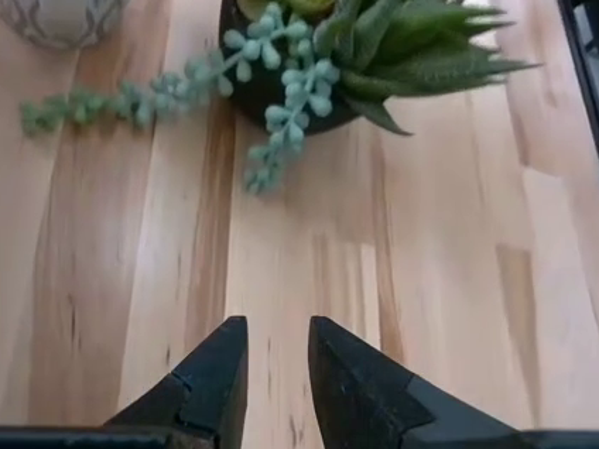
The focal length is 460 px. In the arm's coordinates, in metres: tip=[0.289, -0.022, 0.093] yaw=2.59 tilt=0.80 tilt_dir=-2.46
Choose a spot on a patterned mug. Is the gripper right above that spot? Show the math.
Patterned mug: pixel (61, 23)
Spot straight below the gripper: (189, 388)
Offset right in the image ≈ -0.075 m
Offset up in the image ≈ 0.157 m
Image right, in the arm's axes = (cos(yaw), sin(yaw)) = (cos(2.59), sin(2.59)) = (-0.852, 0.524)
Image up, in the arm's axes = (-sin(yaw), cos(yaw)) = (-0.524, -0.852)
Move = offset right × image right + offset up × image up = -0.075 × (-0.852, 0.524) + 0.157 × (-0.524, -0.852) = (-0.018, -0.173) m
Goal = tip + move = (0.289, -0.022) + (-0.018, -0.173) = (0.271, -0.195) m
Distance to move = √((-0.018)² + (-0.173)²) = 0.174 m
Lined up (within 0.02 m)? 0.174 ≥ 0.02, so no
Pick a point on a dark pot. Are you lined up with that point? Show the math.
Dark pot: pixel (259, 93)
Spot straight below the gripper: (189, 388)
Offset right in the image ≈ 0.020 m
Offset up in the image ≈ 0.134 m
Image right, in the arm's axes = (cos(yaw), sin(yaw)) = (cos(2.59), sin(2.59)) = (-0.852, 0.524)
Image up, in the arm's axes = (-sin(yaw), cos(yaw)) = (-0.524, -0.852)
Move = offset right × image right + offset up × image up = 0.020 × (-0.852, 0.524) + 0.134 × (-0.524, -0.852) = (-0.087, -0.104) m
Goal = tip + move = (0.289, -0.022) + (-0.087, -0.104) = (0.202, -0.126) m
Distance to move = √((-0.087)² + (-0.104)²) = 0.136 m
Lined up (within 0.02 m)? 0.136 ≥ 0.02, so no
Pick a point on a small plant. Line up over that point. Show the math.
Small plant: pixel (387, 48)
Spot straight below the gripper: (189, 388)
Offset right in the image ≈ 0.056 m
Offset up in the image ≈ 0.126 m
Image right, in the arm's axes = (cos(yaw), sin(yaw)) = (cos(2.59), sin(2.59)) = (-0.852, 0.524)
Image up, in the arm's axes = (-sin(yaw), cos(yaw)) = (-0.524, -0.852)
Move = offset right × image right + offset up × image up = 0.056 × (-0.852, 0.524) + 0.126 × (-0.524, -0.852) = (-0.114, -0.078) m
Goal = tip + move = (0.289, -0.022) + (-0.114, -0.078) = (0.175, -0.100) m
Distance to move = √((-0.114)² + (-0.078)²) = 0.138 m
Lined up before the move (within 0.02 m)? 0.138 ≥ 0.02, so no
